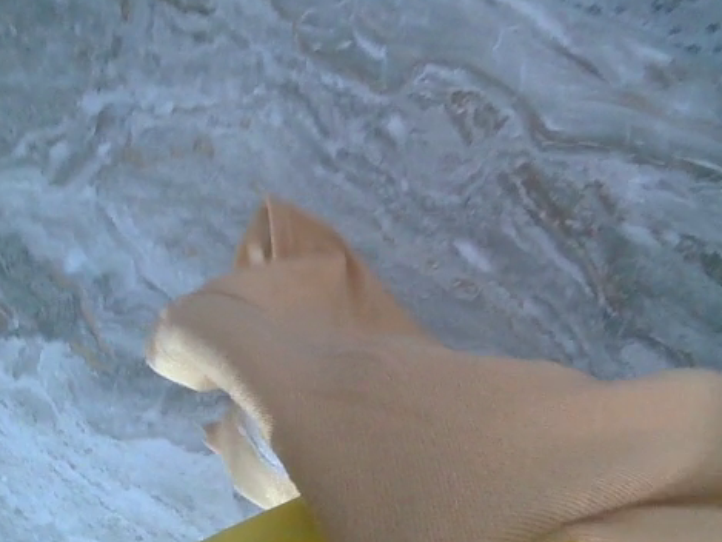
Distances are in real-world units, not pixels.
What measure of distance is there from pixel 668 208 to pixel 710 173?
0.223 feet

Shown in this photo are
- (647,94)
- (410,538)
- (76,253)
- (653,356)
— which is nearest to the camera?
(410,538)

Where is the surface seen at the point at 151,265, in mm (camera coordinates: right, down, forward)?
(-127, -3, 370)

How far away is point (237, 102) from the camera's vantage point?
1.376 ft

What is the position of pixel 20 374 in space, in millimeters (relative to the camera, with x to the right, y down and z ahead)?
(-186, 57, 332)

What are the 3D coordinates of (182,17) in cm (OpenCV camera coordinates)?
(-12.5, -17.7, 42.7)

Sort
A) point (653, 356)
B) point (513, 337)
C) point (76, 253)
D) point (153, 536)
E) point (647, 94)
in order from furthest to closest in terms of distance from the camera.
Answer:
point (647, 94) > point (653, 356) > point (513, 337) > point (76, 253) > point (153, 536)

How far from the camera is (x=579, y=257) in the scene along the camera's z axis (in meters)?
0.460

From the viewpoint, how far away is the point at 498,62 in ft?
1.631

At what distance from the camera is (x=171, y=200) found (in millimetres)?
386

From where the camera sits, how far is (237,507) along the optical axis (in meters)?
0.342

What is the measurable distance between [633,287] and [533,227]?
9.5 cm

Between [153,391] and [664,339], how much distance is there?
14.66 inches

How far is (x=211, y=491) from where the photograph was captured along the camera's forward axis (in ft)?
1.117

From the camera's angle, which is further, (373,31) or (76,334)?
(373,31)

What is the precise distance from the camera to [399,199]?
432 millimetres

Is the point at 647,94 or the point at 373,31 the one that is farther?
the point at 647,94

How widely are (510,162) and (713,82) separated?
0.260 meters

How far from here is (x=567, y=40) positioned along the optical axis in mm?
527

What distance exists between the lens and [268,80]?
431mm

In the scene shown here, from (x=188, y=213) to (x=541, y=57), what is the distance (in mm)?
326

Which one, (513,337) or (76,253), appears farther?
(513,337)

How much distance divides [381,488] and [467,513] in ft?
0.036
